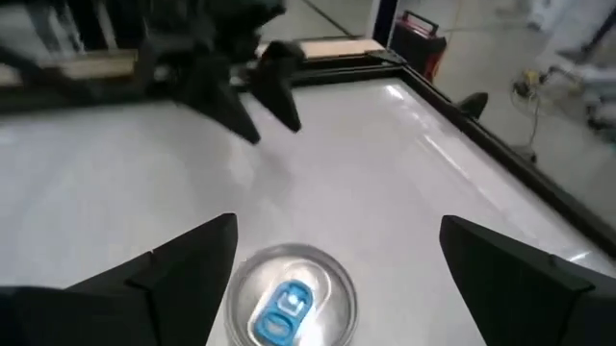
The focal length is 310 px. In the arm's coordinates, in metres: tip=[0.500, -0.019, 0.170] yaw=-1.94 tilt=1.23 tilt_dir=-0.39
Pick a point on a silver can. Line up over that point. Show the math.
Silver can: at (292, 296)
Spot straight below the gripper: (332, 270)
Error right in the image ≈ -0.016 m
Error up in the image ≈ -0.012 m
Image right, in the arm's axes = (cos(yaw), sin(yaw)) = (cos(-1.94), sin(-1.94)) = (-0.361, -0.933)
Image up, in the arm's axes = (-sin(yaw), cos(yaw)) = (0.933, -0.361)
Move = error right × image right + error up × image up = -0.016 × (-0.361, -0.933) + (-0.012) × (0.933, -0.361) = (-0.005, 0.019) m
New position = tip + move = (0.500, -0.019) + (-0.005, 0.019) = (0.495, 0.000) m
Length of the move = √((-0.005)² + 0.019²) = 0.01965 m
Lined up to begin with (within 0.02 m)? 0.01965 < 0.02, so yes
